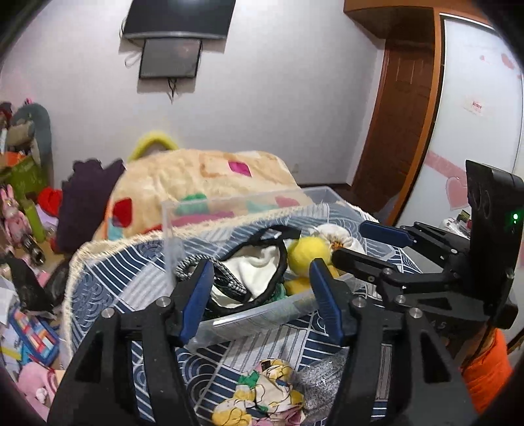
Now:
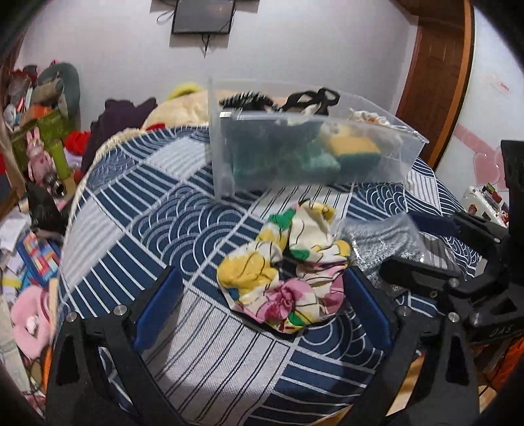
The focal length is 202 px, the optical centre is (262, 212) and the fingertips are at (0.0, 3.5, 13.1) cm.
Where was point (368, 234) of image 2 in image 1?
[318, 379]
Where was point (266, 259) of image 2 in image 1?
[243, 410]
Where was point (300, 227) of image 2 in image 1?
[262, 391]
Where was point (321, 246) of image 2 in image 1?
[277, 401]
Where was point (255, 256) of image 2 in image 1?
[235, 409]
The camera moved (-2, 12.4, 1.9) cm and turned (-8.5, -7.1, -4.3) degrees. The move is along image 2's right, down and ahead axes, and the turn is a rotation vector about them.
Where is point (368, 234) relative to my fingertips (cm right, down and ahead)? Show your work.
Same point in image 1: (318, 379)
Lens distortion: too large to triangulate
Depth by eye ≈ 12.8 cm
Right of the camera ≈ 7.5 cm
Down from the camera ≈ 1.6 cm
Offset = (right, down, depth) − fingertips = (7.5, 1.6, 12.8) − (0.0, 3.5, 13.1) = (7.5, -1.9, -0.3) cm
Between the fingers? no
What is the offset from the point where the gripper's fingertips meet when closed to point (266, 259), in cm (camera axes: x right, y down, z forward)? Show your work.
Same point in image 1: (243, 410)
Lens distortion: too large to triangulate
Depth by eye ≈ 11.4 cm
Right of the camera ≈ 0.3 cm
Down from the camera ≈ 2.8 cm
Offset = (right, down, depth) − fingertips = (0.3, 2.8, 11.4) − (0.0, 3.5, 13.1) = (0.3, -0.7, -1.7) cm
Between the fingers? maybe
